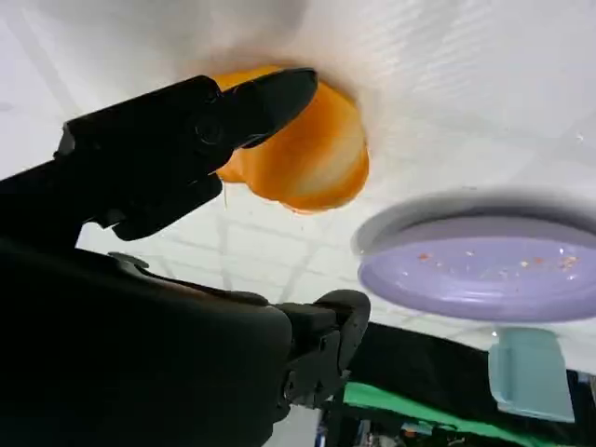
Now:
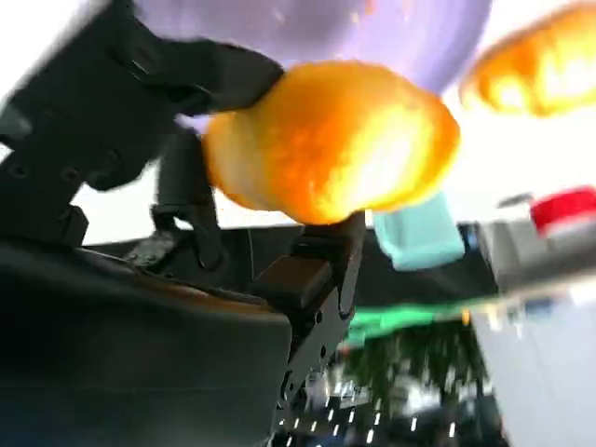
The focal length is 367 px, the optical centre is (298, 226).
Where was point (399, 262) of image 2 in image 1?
[504, 406]
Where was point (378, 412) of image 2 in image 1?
out of view
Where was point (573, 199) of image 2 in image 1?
out of view
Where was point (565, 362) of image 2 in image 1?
out of view
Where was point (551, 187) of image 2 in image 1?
out of view
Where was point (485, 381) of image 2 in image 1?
out of view
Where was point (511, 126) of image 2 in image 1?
out of view
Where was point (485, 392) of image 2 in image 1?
out of view
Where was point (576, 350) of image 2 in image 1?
out of view
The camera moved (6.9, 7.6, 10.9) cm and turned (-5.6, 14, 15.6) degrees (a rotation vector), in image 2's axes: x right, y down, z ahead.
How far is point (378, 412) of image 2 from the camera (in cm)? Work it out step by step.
Same point in image 1: out of view, so can't triangulate
Depth ≈ 402.2 cm
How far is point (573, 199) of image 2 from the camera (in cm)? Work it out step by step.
Same point in image 1: out of view, so can't triangulate
Depth ≈ 54.8 cm
